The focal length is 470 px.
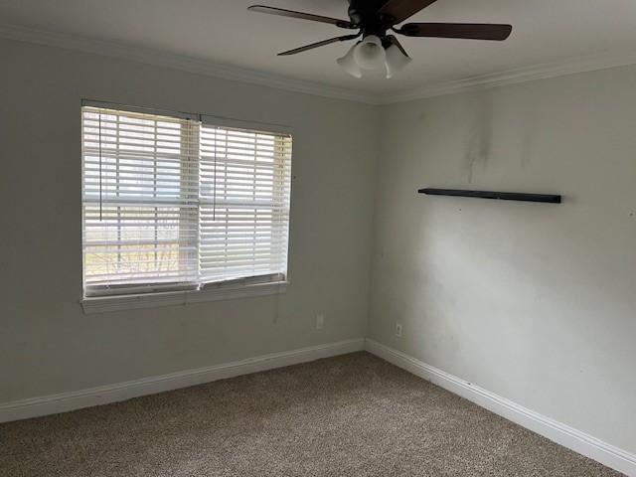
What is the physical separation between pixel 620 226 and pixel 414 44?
1.49 m

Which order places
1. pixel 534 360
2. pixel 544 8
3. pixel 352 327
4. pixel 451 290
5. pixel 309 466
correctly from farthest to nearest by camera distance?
pixel 352 327 > pixel 451 290 > pixel 534 360 > pixel 309 466 > pixel 544 8

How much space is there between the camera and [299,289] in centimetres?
379

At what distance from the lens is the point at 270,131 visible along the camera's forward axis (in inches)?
137

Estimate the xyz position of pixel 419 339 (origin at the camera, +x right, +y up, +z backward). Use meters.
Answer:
(0.81, -0.81, -3.73)

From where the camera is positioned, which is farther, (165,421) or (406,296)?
(406,296)

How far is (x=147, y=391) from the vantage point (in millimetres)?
3168

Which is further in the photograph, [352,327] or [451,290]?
[352,327]

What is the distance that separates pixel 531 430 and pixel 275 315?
194cm

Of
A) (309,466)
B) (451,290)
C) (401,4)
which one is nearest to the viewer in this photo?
(401,4)

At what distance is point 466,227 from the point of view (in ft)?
11.0

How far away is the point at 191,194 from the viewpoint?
320 centimetres

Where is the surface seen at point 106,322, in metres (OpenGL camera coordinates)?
(-1.35, -0.54, -2.99)

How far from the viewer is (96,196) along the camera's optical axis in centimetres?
288

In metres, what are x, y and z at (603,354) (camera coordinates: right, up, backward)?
(1.60, -0.65, -2.61)

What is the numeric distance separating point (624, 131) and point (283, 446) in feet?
8.31

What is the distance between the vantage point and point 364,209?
13.4ft

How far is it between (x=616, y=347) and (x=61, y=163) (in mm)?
3325

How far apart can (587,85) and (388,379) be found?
2.40 m

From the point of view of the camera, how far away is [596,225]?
262 centimetres

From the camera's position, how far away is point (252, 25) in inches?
92.7

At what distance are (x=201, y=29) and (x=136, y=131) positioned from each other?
86 centimetres

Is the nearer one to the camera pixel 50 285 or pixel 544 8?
pixel 544 8
